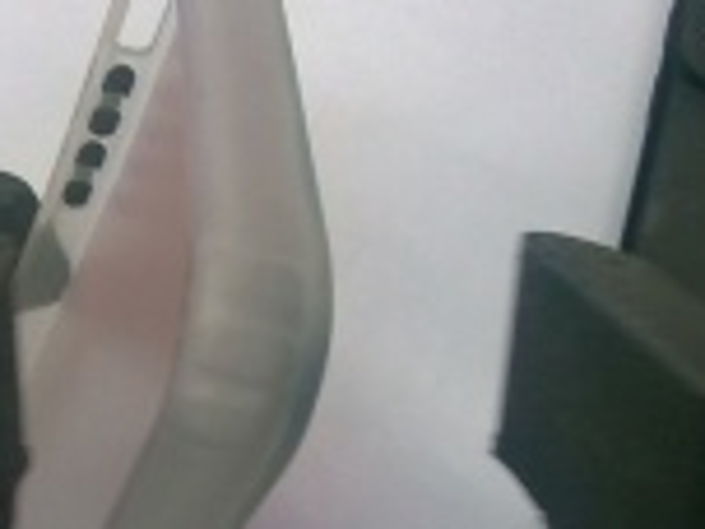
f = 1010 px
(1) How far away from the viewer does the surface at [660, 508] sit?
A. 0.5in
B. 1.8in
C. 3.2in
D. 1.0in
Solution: C.
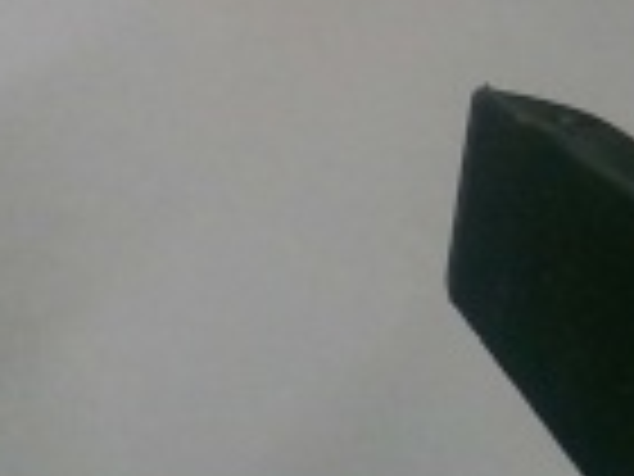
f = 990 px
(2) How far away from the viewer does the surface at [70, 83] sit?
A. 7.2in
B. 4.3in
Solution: A.
